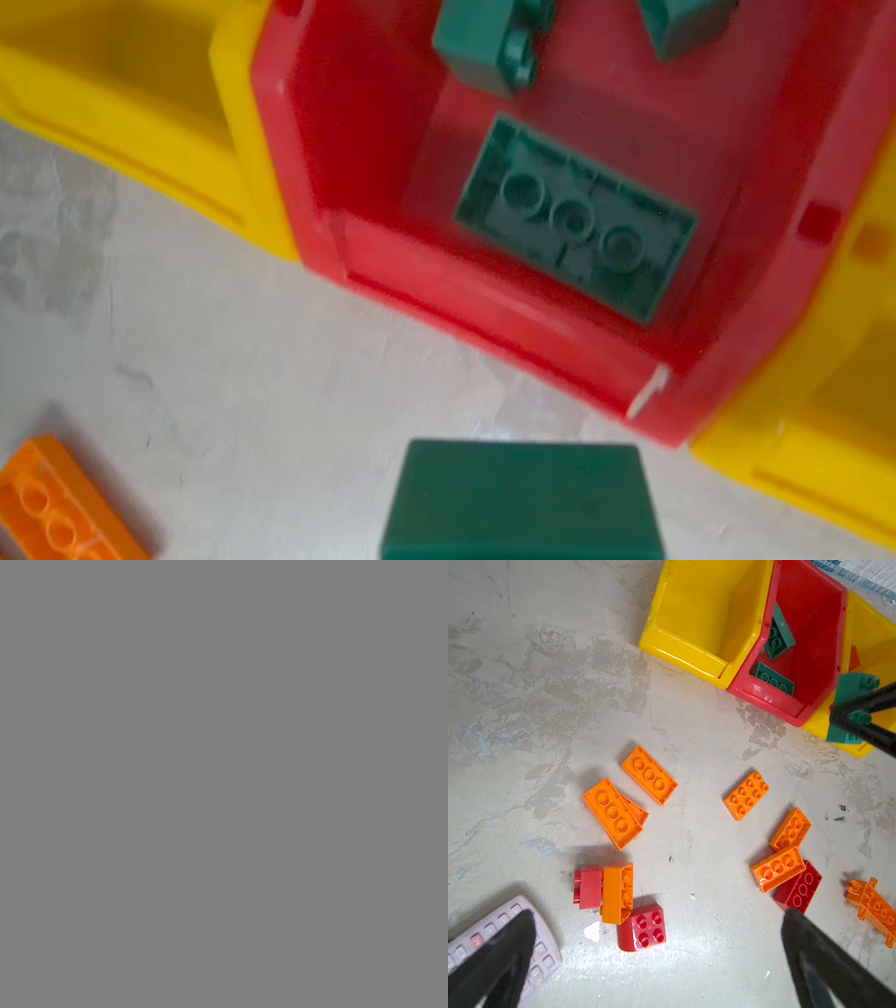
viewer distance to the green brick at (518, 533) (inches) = 2.5
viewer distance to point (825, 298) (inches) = 3.9
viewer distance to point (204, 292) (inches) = 9.0
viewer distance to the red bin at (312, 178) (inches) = 6.0
